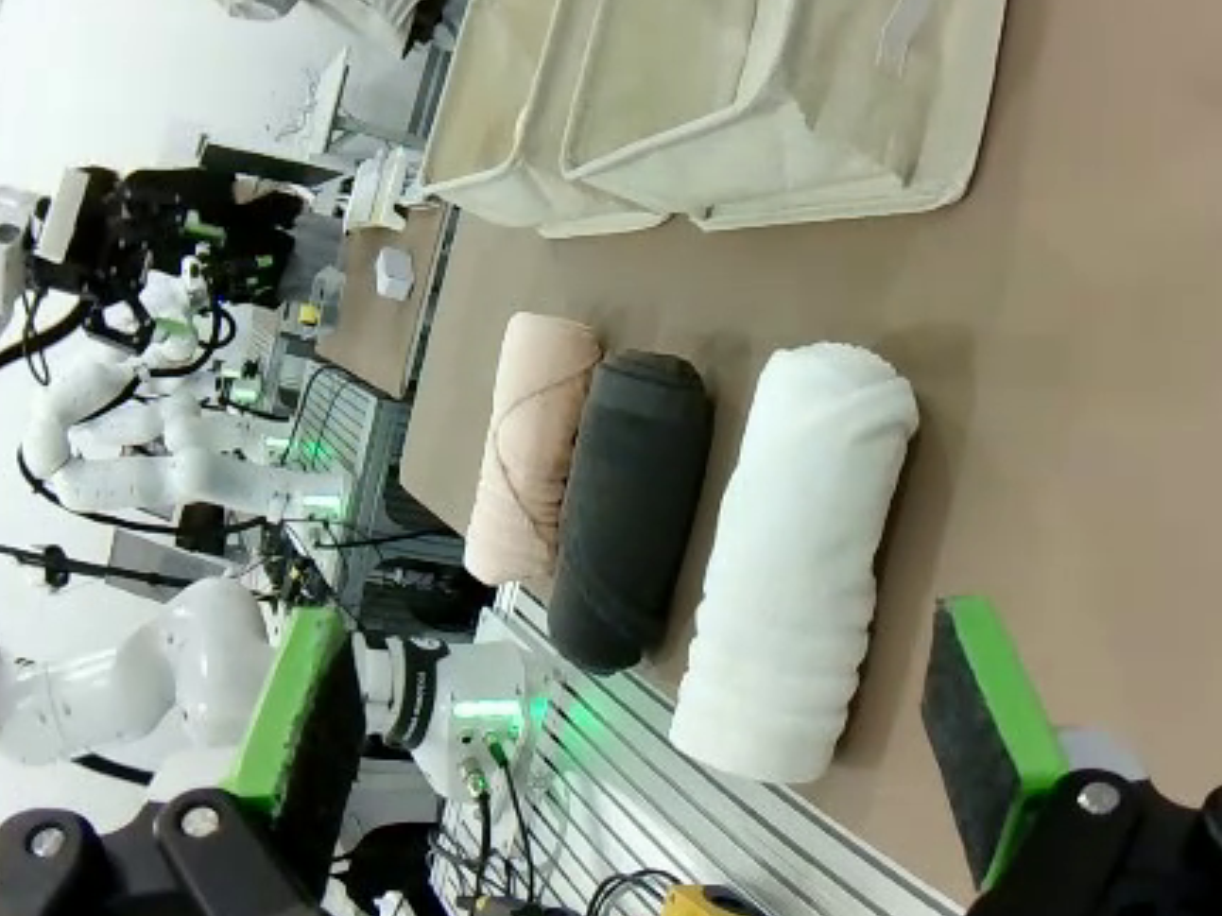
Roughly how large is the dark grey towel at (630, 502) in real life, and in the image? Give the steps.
Real size ≈ 20.9 cm
Edge pixels: (595, 671), (661, 355)
Size in the image = √((661 - 595)² + (671 - 355)²) = 323 px
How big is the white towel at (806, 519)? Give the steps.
Real size ≈ 21.2 cm
Edge pixels: (749, 774), (846, 346)
Size in the image = √((846 - 749)² + (774 - 346)²) = 439 px
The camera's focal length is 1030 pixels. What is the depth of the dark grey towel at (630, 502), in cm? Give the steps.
Distance from the camera = focal length · real size / size in the image = 1030 · 20.9 / 323 = 66.6 cm
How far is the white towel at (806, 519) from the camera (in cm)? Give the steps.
Distance from the camera = focal length · real size / size in the image = 1030 · 21.2 / 439 = 49.7 cm
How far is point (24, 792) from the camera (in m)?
3.526
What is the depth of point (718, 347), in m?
0.691
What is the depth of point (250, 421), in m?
2.788
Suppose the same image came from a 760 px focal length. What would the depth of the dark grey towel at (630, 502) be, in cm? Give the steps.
Distance from the camera = focal length · real size / size in the image = 760 · 20.9 / 323 = 49.2 cm
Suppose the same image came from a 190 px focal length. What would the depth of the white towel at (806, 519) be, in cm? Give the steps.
Distance from the camera = focal length · real size / size in the image = 190 · 21.2 / 439 = 9.2 cm
